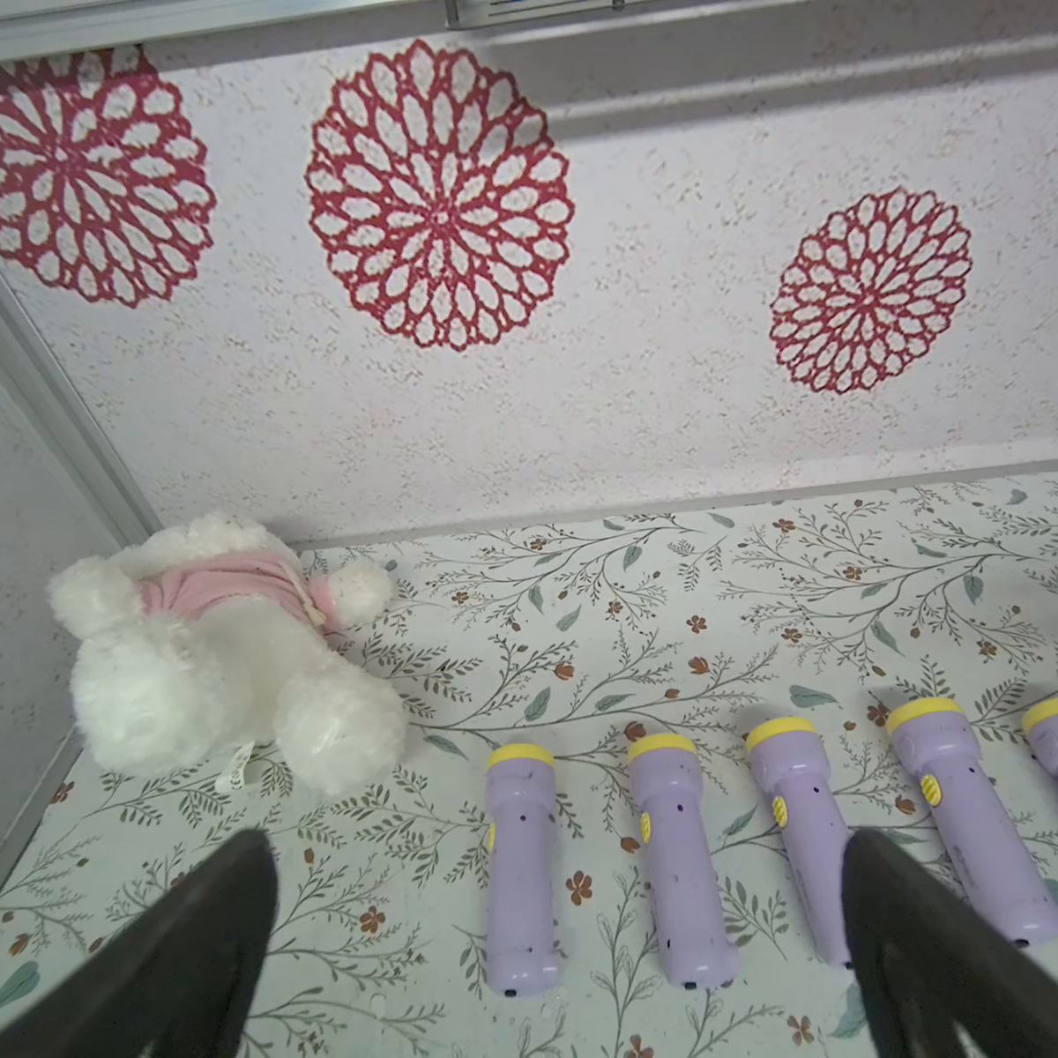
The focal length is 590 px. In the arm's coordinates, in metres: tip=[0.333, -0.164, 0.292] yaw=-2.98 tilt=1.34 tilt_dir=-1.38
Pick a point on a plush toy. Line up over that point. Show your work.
Plush toy: at (210, 666)
Where the gripper would land: below the image
Error right in the image: about -0.204 m
Error up in the image: about 0.156 m
Image right, in the arm's axes = (cos(yaw), sin(yaw)) = (cos(-2.98), sin(-2.98)) = (-0.987, -0.161)
Image up, in the arm's axes = (-sin(yaw), cos(yaw)) = (0.161, -0.987)
Move = error right * image right + error up * image up = -0.204 * (-0.987, -0.161) + 0.156 * (0.161, -0.987) = (0.226, -0.121) m
New position = tip + move = (0.333, -0.164) + (0.226, -0.121) = (0.559, -0.285) m
Length of the move = sqrt(0.226^2 + (-0.121)^2) = 0.256 m
Lined up before the move (within 0.02 m)? 0.256 >= 0.02, so no
